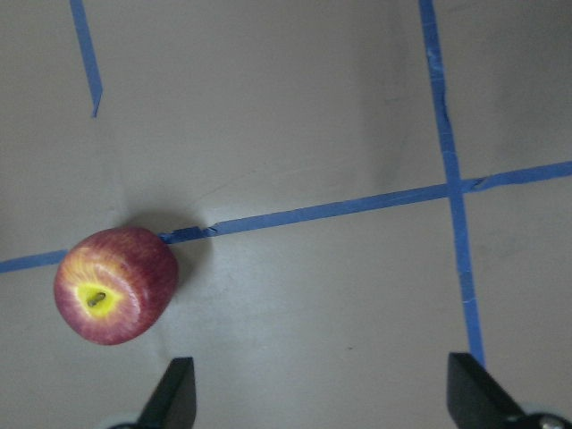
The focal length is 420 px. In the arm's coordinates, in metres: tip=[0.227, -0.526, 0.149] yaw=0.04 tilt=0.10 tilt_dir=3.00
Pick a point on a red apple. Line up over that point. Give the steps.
Red apple: pixel (116, 281)
Spot straight below the gripper: (324, 272)
Offset right in the image ≈ -0.128 m
Offset up in the image ≈ 0.010 m (measured parallel to the ground, though from here the point appears below the landing spot)
Image right, in the arm's axes = (cos(yaw), sin(yaw)) = (cos(0.04), sin(0.04)) = (0.999, 0.040)
Image up, in the arm's axes = (-sin(yaw), cos(yaw)) = (-0.040, 0.999)
Move = offset right × image right + offset up × image up = -0.128 × (0.999, 0.040) + 0.010 × (-0.040, 0.999) = (-0.128, 0.005) m
New position = tip + move = (0.227, -0.526) + (-0.128, 0.005) = (0.099, -0.521) m
Distance to move = √((-0.128)² + 0.005²) = 0.128 m
Lined up already (within 0.02 m)? 0.128 ≥ 0.02, so no
